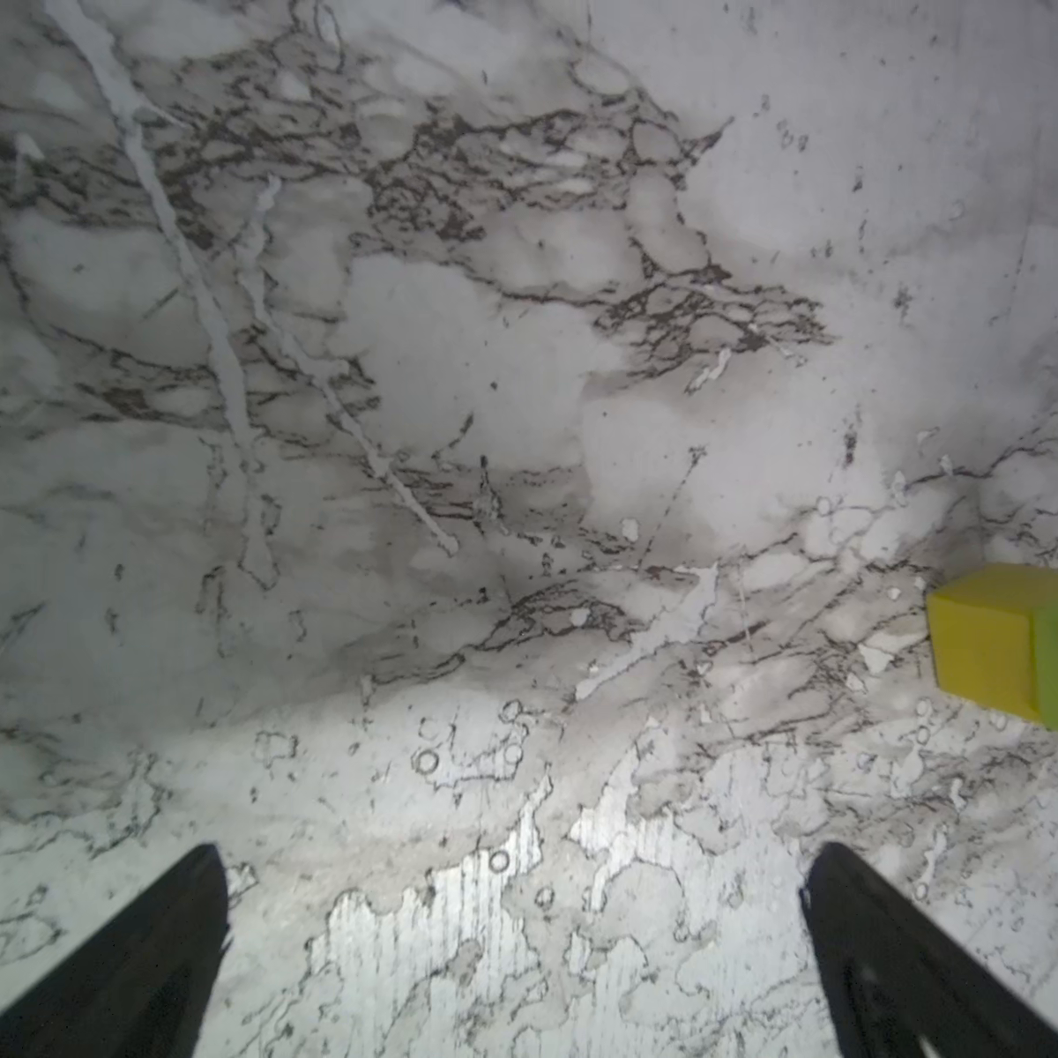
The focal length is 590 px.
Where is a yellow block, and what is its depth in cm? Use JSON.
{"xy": [979, 607], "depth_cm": 16.2}
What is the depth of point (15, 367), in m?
0.109
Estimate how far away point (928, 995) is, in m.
0.067
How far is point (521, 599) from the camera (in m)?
0.140
